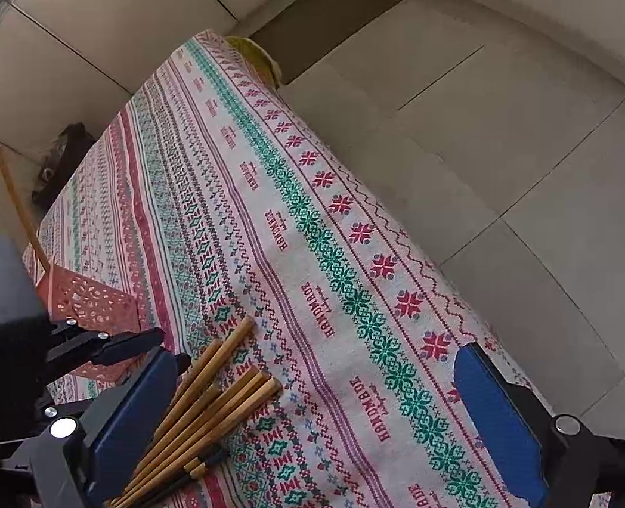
Q: Depth estimate for the point at 455,79, please. I need it in cm. Round it.
A: 63 cm
Q: What is the distance between the camera and the point at 271,359? I need it in cm. Round it.
A: 24 cm
Q: how far away is the point at 243,290 from the point at 271,359
I need it in cm. Round it.
A: 6 cm
Q: Camera distance of the point at 447,43? I need it in cm. Round it.
A: 67 cm
Q: Could you estimate how far the point at 188,359 is from the camera? I need it in cm. Round it.
A: 27 cm
Q: Give the depth of the point at 303,377 relative to the camera. I need it in cm. Round it.
A: 22 cm
Q: Tell me the distance between the point at 188,359 and the point at 580,399. I need it in cm. Round it.
A: 48 cm
